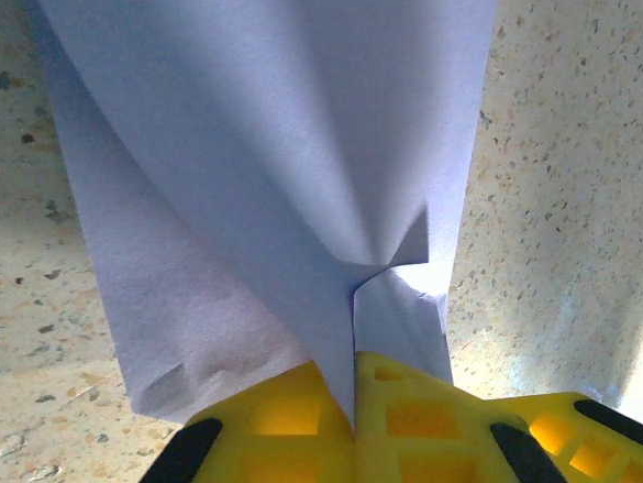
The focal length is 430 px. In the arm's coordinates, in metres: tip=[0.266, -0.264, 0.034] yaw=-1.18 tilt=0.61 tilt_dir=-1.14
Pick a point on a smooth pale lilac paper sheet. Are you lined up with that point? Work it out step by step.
Smooth pale lilac paper sheet: at (266, 114)
Where the gripper would land, going straight down: (315, 332)
Offset right in the image ≈ -0.005 m
Offset up in the image ≈ 0.053 m
Image right, in the arm's axes = (cos(yaw), sin(yaw)) = (cos(-1.18), sin(-1.18)) = (0.381, -0.925)
Image up, in the arm's axes = (-sin(yaw), cos(yaw)) = (0.925, 0.381)
Move = offset right × image right + offset up × image up = -0.005 × (0.381, -0.925) + 0.053 × (0.925, 0.381) = (0.047, 0.025) m
Target = tip + move = (0.266, -0.264) + (0.047, 0.025) = (0.313, -0.239) m
Distance to move = √(0.047² + 0.025²) = 0.053 m
Lined up (within 0.02 m)? 0.053 ≥ 0.02, so no
